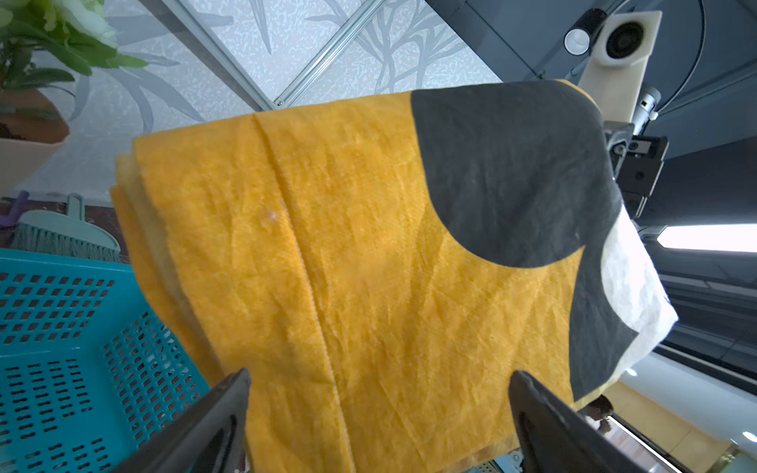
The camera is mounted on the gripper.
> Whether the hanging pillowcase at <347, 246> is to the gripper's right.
Nope.
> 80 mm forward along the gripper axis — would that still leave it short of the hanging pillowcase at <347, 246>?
Nope.
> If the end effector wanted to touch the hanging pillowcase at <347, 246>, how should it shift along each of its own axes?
Left by 14 mm / up by 26 mm / forward by 50 mm.
